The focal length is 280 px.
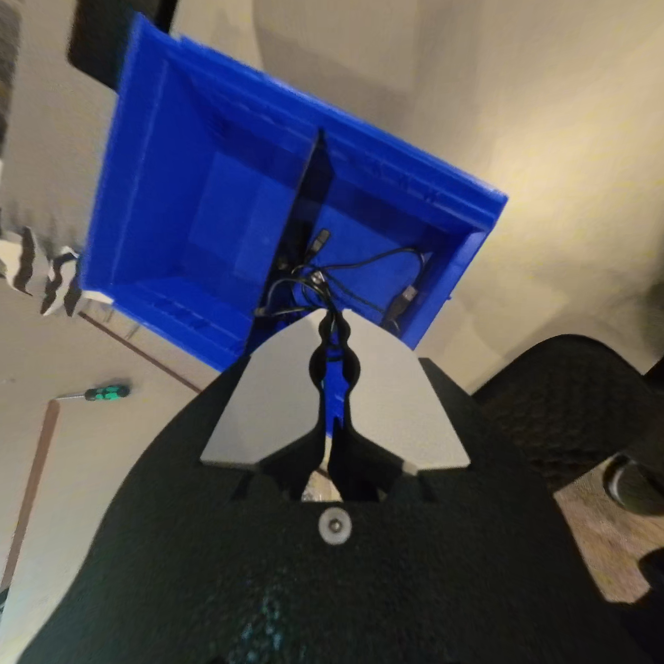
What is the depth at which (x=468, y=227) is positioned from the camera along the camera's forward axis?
23.1cm

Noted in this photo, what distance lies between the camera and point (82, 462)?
17.31 inches

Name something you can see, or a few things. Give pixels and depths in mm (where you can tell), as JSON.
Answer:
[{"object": "thin black USB cable", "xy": [362, 266]}, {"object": "black divider", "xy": [312, 186], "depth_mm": 235}, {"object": "green-handled screwdriver", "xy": [104, 392], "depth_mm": 375}, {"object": "USB plug", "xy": [408, 296], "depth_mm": 281}, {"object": "blue bin", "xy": [172, 201], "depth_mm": 284}]

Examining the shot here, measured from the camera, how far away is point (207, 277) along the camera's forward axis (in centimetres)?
33.3

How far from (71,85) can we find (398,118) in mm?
374

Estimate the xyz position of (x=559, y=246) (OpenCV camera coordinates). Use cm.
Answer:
(21.1, -8.0, 25.9)

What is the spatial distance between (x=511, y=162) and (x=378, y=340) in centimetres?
26.0

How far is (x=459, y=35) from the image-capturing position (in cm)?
24.0

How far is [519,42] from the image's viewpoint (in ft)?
0.766

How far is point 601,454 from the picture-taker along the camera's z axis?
27.0cm

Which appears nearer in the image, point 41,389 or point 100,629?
point 100,629

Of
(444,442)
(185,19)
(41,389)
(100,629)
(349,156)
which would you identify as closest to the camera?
(100,629)

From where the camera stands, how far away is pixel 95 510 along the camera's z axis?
1.499ft

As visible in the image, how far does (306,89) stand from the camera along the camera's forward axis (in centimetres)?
27.3

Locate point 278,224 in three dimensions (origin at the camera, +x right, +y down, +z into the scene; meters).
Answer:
(-0.058, -0.117, 0.304)

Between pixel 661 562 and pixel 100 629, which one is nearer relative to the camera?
pixel 100 629

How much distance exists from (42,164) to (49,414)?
1.164 feet

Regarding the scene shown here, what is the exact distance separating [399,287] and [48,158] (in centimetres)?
45.6
